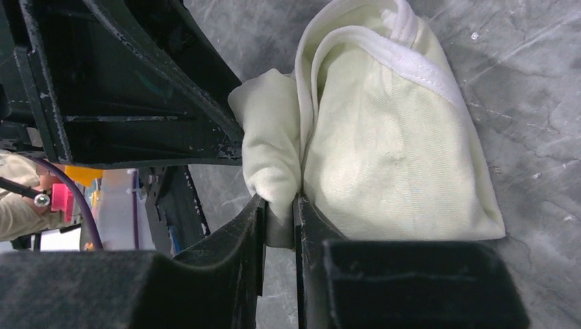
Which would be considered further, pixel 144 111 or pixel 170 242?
pixel 170 242

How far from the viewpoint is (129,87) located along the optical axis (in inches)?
4.89

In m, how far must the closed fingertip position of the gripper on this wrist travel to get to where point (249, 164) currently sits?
0.028

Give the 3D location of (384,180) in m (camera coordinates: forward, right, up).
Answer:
(0.103, 0.031, -0.006)

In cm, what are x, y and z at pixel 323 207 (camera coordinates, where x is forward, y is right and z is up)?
(12.6, 1.1, -1.9)

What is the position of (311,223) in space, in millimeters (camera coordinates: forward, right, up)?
(102, 5, -21)

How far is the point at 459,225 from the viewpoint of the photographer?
8.4 cm

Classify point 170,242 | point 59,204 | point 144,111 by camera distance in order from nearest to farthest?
point 144,111, point 170,242, point 59,204

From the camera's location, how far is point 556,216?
0.079 metres

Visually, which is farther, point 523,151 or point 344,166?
point 344,166

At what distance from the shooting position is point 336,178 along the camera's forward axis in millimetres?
120

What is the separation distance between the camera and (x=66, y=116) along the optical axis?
0.382ft

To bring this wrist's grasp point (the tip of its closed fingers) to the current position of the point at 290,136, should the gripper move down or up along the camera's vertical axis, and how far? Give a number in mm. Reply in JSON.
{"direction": "up", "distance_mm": 31}

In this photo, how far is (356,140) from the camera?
11.6cm

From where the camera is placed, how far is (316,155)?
0.134 metres

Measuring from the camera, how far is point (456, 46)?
10.2 cm

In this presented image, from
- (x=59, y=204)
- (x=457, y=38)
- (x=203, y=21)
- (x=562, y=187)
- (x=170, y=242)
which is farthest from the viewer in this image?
(x=59, y=204)

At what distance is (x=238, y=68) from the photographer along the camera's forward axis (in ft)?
0.735

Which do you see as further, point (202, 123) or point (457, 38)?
point (202, 123)

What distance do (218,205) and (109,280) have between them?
0.209 meters

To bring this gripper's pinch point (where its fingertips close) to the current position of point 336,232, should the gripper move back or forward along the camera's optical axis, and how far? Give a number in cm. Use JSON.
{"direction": "back", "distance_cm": 5.4}

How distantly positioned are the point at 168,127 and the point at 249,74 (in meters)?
0.091

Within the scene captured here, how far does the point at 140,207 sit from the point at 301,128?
0.368 meters

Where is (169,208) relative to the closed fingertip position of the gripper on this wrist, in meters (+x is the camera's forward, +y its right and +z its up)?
(0.173, -0.132, -0.030)

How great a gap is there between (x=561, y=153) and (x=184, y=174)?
0.930 feet

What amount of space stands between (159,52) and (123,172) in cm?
48.7
